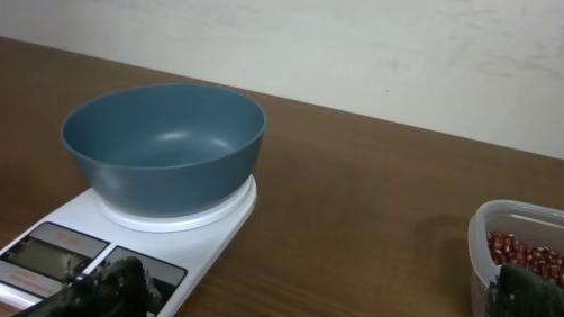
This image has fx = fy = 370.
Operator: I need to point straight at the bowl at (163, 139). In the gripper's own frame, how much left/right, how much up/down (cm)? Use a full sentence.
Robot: To center the bowl at (163, 139) on the tool axis, the gripper moves 17.6 cm left and 8.7 cm down.
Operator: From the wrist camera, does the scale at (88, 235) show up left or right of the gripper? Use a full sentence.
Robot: Relative to my fingers, the scale at (88, 235) is on my left.
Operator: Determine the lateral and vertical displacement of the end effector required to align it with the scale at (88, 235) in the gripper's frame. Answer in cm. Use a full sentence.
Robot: The alignment correction needed for the scale at (88, 235) in the gripper's frame is 19.8 cm left and 12.3 cm down.
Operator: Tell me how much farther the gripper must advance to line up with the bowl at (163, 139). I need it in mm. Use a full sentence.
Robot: In the gripper's forward direction, the gap from the tips to the bowl at (163, 139) measures 288 mm.
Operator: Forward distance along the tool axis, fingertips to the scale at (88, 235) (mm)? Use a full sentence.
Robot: The forward distance from the fingertips along the tool axis to the scale at (88, 235) is 170 mm.
